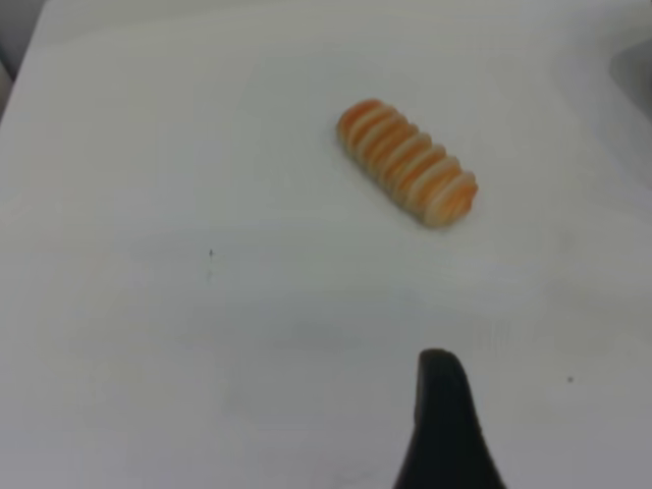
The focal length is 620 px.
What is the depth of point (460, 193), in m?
0.52
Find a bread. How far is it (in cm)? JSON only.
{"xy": [406, 163], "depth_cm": 53.2}
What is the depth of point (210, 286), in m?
0.51
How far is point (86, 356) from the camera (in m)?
0.47
